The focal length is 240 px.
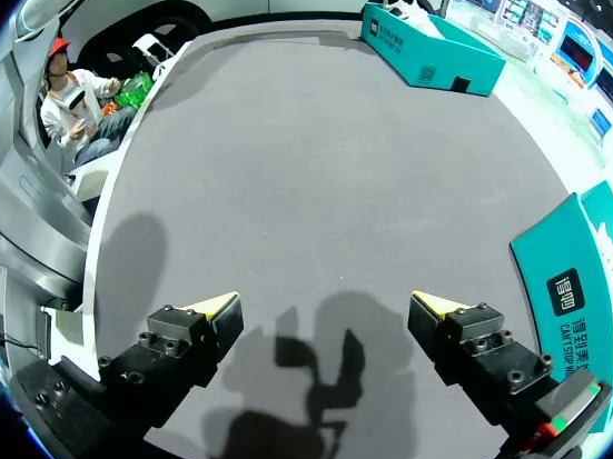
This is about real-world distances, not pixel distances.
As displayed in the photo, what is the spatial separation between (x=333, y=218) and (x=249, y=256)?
108 millimetres

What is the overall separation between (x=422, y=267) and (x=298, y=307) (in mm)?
148

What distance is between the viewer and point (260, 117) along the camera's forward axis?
36.9cm

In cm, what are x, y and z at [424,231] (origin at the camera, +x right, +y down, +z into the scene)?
(14.8, 0.4, 27.1)

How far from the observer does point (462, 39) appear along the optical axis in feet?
1.408

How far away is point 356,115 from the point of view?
0.370 meters

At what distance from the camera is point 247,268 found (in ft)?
0.835

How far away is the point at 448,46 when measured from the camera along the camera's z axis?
319 mm

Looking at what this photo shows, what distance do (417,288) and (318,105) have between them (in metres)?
0.342

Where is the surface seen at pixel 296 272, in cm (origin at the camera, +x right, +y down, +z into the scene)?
(-1.1, 4.7, 25.3)

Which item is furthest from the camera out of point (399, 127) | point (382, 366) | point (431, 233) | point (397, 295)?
point (399, 127)

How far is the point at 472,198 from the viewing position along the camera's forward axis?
292mm

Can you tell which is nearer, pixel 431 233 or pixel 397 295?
pixel 397 295

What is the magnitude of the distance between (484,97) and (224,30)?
3.259ft

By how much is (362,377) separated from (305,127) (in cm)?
35.5

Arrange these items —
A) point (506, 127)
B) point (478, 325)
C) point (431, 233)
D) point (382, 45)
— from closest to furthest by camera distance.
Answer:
1. point (478, 325)
2. point (431, 233)
3. point (506, 127)
4. point (382, 45)

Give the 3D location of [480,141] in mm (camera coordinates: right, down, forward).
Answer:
(345, -171, 352)

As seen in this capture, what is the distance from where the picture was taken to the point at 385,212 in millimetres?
283

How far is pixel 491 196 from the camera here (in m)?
0.294

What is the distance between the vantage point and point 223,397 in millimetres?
190

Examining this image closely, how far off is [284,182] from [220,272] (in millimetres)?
140

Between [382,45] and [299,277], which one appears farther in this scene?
[382,45]

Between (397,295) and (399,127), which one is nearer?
(397,295)
